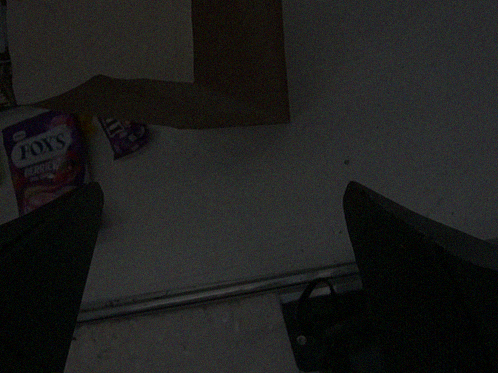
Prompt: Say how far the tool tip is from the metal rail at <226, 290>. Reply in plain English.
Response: The metal rail at <226, 290> is located 35.4 cm from the end effector's fingertips.

